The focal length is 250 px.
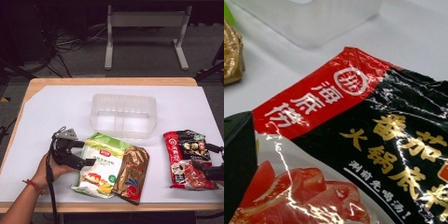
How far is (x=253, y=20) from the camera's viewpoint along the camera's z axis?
11.87 inches

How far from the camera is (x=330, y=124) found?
163 mm

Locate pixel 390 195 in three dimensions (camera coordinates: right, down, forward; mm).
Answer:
(29, 44, 136)

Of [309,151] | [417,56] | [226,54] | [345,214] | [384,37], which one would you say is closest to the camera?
[345,214]

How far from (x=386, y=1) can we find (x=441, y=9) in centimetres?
7.2

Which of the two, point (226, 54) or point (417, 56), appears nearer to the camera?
point (226, 54)

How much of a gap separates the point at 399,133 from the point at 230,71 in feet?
0.494

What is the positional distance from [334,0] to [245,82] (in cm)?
11.3

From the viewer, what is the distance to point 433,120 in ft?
0.560

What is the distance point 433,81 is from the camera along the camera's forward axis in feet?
0.664

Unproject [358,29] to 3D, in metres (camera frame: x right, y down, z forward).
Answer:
(0.026, -0.096, 0.293)

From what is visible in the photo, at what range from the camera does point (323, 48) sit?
0.268 m

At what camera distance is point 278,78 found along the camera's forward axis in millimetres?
235

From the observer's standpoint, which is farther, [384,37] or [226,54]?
[384,37]

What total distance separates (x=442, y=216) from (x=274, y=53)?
0.209 metres

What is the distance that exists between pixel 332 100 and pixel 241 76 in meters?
0.097

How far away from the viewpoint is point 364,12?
0.287 m

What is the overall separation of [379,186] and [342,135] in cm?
3.8

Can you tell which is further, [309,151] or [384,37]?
[384,37]

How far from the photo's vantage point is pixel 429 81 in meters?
0.203

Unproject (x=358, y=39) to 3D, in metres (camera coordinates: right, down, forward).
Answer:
(0.025, -0.081, 0.281)

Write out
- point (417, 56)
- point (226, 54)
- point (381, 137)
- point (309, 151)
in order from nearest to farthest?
point (309, 151), point (381, 137), point (226, 54), point (417, 56)

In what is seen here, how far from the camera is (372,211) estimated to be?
0.411ft
